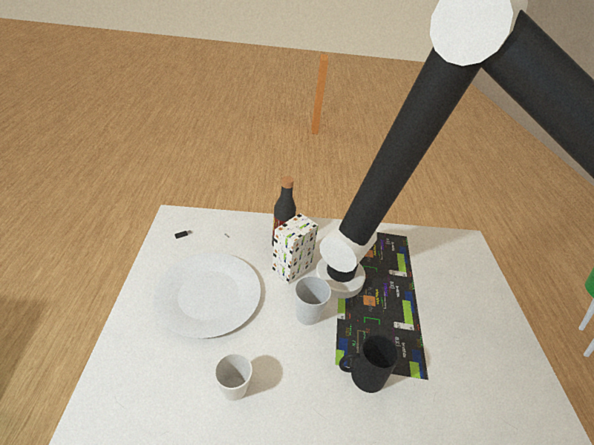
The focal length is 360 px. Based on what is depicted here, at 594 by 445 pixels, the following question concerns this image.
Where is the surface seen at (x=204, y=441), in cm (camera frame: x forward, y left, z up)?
(66.7, 17.1, -40.6)

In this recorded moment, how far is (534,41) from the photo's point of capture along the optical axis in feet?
1.523

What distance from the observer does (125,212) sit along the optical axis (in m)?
2.187

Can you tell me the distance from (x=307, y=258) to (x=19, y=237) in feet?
6.030

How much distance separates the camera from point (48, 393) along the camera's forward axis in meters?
1.400

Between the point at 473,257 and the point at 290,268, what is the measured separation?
0.581 meters

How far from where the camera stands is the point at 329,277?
94.0 cm

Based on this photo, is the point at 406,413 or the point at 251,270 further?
the point at 251,270

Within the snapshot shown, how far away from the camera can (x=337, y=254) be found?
33.46 inches

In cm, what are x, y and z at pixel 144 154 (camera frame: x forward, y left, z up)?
(266.1, 112.5, 50.1)

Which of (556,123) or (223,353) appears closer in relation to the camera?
(556,123)

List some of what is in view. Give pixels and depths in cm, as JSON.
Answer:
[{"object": "cup", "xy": [310, 294], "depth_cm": 88.7}, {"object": "mug", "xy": [376, 355], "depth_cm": 79.2}, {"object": "box", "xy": [294, 248], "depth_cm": 86.4}]

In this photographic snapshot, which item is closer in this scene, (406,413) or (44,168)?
(406,413)

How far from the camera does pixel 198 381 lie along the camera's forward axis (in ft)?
2.450

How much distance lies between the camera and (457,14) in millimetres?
472

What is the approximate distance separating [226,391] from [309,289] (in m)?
0.301

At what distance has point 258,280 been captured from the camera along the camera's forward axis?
0.933 meters

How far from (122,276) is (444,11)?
1.825m
